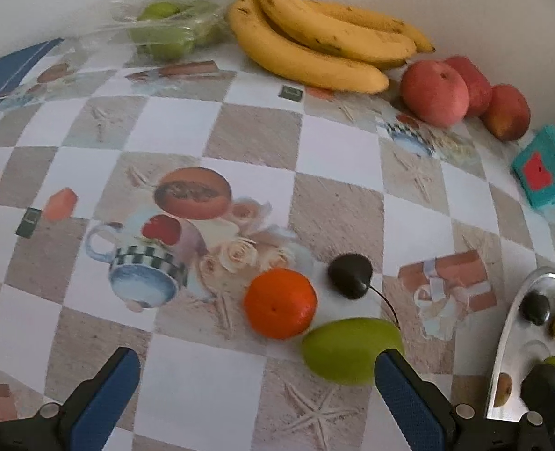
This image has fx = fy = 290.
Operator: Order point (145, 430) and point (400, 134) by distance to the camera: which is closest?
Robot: Point (145, 430).
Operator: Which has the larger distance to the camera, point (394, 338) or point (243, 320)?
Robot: Point (243, 320).
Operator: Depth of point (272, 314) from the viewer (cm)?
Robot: 13.2 cm.
